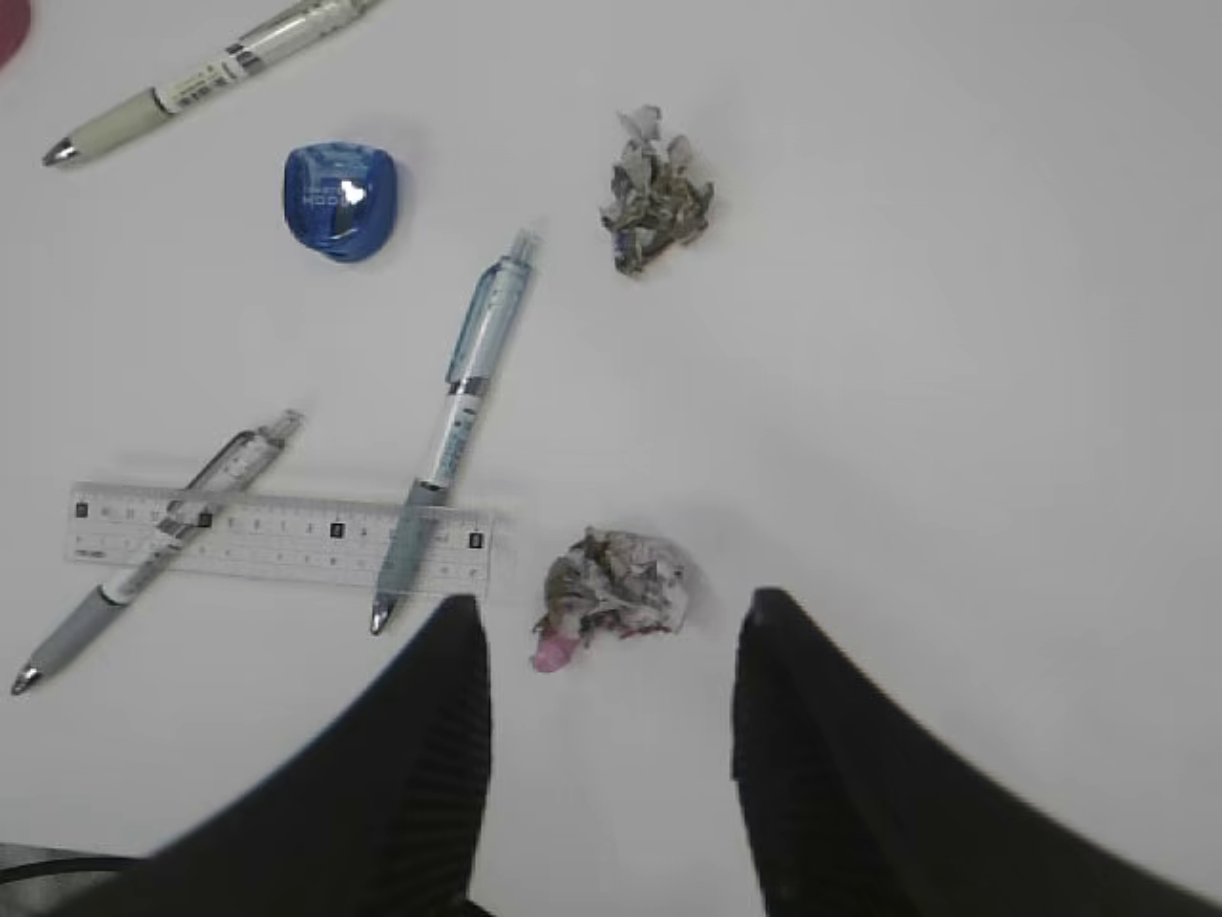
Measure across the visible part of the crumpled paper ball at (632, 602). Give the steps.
Physical size ≈ 4.8 cm
Edges: (542, 598), (689, 606)
Apparent size = √((689 - 542)² + (606 - 598)²) = 147 px
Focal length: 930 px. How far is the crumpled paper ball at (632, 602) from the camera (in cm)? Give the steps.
Distance = focal length · physical size / apparent size = 930 · 4.8 / 147 = 30.4 cm
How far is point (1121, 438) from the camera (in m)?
0.29
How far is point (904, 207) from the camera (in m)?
0.31
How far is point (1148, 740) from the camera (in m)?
0.28
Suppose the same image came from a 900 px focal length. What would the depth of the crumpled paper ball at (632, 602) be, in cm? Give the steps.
Distance = focal length · physical size / apparent size = 900 · 4.8 / 147 = 29.4 cm
